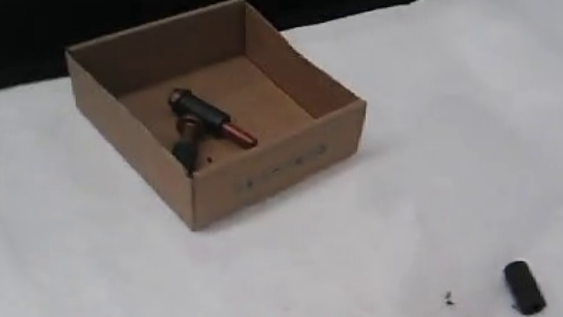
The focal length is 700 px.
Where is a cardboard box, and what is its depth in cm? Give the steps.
Position in the image: (269, 177)
Edges: (116, 149), (302, 56)
Span in the image = sqrt((302 - 116)^2 + (149 - 56)^2) = 208 px
Physical span ≈ 15.6 cm
Depth = focal length * physical span / span in the image = 700 * 15.6 / 208 = 52.5 cm
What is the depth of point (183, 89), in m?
0.544
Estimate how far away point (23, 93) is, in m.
0.517
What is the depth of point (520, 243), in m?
0.501
